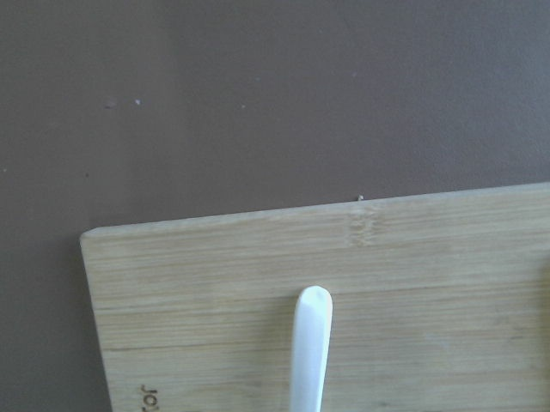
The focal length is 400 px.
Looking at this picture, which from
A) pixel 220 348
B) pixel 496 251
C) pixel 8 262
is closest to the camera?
pixel 496 251

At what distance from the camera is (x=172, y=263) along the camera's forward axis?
0.199 m

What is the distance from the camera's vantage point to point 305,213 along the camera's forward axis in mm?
188

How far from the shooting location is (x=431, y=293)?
0.186m

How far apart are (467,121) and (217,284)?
14.4 cm

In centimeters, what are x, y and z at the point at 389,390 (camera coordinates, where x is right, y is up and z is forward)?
(5.6, -9.2, 19.5)

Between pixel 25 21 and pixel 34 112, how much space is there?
4.6 cm

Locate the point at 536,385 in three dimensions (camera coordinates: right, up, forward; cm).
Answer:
(12.3, -8.6, 18.6)

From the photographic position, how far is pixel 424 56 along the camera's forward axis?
7.35 inches

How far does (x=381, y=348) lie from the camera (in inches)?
7.57

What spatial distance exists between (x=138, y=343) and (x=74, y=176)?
9.7 centimetres

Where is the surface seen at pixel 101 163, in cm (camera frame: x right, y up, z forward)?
(-9.4, 2.2, 21.4)

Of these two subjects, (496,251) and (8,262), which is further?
(8,262)

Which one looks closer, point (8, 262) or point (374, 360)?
point (374, 360)

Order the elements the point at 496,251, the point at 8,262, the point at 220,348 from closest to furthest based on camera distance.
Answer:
1. the point at 496,251
2. the point at 220,348
3. the point at 8,262

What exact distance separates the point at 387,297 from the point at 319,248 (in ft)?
0.130

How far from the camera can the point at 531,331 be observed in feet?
0.599

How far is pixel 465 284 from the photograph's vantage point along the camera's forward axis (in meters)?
0.183

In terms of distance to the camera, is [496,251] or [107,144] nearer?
[496,251]

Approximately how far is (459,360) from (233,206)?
0.133 m

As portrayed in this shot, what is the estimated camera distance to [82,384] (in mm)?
236

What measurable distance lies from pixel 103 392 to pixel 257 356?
0.105 meters

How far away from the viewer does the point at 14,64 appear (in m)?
0.212
